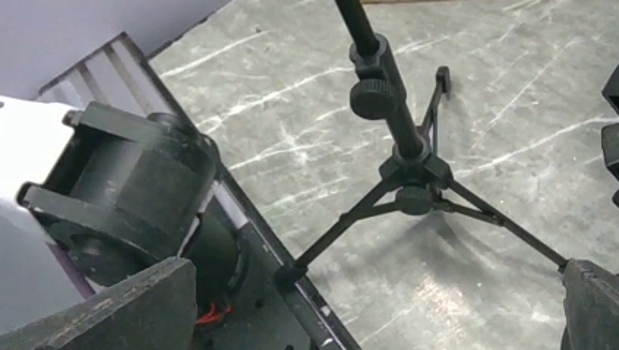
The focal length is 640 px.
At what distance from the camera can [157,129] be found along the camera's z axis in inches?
13.74

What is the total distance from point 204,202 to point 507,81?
0.240 m

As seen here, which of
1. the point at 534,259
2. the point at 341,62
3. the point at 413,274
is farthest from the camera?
the point at 341,62

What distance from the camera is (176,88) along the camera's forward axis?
0.586 m

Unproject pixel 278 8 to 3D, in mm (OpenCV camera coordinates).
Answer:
(-26, -153, 597)

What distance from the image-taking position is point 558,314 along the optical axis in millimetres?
353

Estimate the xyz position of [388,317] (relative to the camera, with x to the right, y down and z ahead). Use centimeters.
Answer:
(5.0, 8.9, 39.2)

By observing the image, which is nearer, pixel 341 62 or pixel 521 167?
pixel 521 167

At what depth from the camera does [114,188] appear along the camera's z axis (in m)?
0.334

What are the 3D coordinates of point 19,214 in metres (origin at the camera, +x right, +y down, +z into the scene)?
(-0.143, 0.020, 0.339)

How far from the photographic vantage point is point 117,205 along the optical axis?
330 mm

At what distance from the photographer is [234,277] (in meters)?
0.428

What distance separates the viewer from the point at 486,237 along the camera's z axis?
396 millimetres

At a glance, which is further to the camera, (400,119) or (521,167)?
(521,167)

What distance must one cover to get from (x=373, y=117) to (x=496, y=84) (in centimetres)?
19.4

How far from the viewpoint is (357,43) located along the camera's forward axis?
0.937 feet

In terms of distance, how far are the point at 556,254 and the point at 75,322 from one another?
0.320m

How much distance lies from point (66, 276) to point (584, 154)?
38.9 centimetres

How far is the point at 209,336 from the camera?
422mm

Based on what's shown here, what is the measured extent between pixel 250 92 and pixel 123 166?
0.224 metres

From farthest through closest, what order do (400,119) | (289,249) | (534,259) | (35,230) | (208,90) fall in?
1. (208,90)
2. (289,249)
3. (534,259)
4. (35,230)
5. (400,119)

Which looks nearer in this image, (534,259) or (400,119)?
(400,119)

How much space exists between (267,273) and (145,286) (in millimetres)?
307
